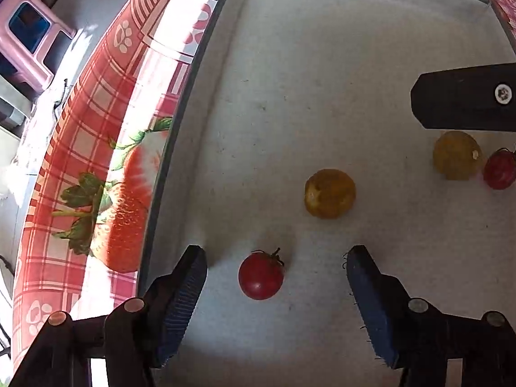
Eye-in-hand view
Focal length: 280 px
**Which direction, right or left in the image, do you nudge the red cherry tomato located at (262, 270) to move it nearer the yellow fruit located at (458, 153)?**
Right

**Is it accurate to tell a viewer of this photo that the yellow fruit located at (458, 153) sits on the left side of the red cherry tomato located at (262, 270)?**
No

